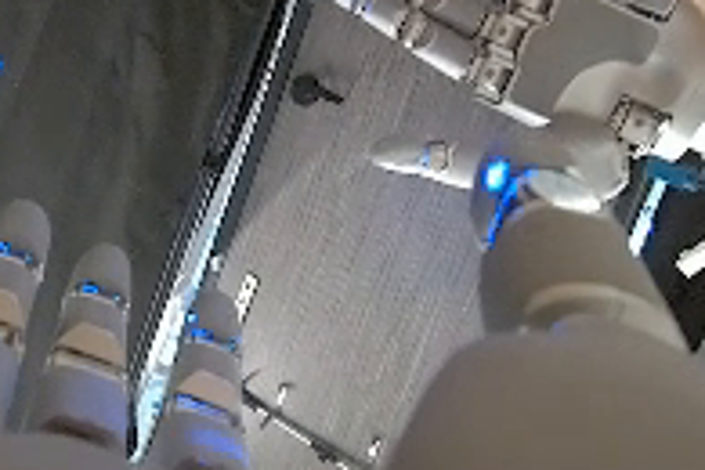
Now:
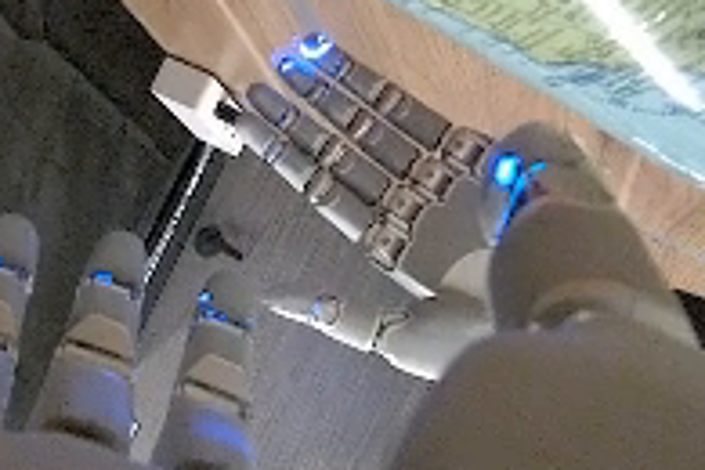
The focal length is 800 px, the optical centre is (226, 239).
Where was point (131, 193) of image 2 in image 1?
[223, 49]
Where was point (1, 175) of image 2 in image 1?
[93, 52]
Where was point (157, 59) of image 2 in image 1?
out of view
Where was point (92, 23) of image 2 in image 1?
out of view
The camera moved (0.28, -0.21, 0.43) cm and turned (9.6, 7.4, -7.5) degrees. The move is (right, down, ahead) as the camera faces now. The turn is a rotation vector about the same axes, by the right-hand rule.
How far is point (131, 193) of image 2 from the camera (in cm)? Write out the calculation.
Match in image 1: (223, 49)
Lens distortion: small, but non-square pixels can throw off triangulation
Depth by eye ≈ 111.8 cm
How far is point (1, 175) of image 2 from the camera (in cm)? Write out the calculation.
Match in image 1: (93, 52)
Lens distortion: small, but non-square pixels can throw off triangulation
Depth by eye ≈ 92.1 cm
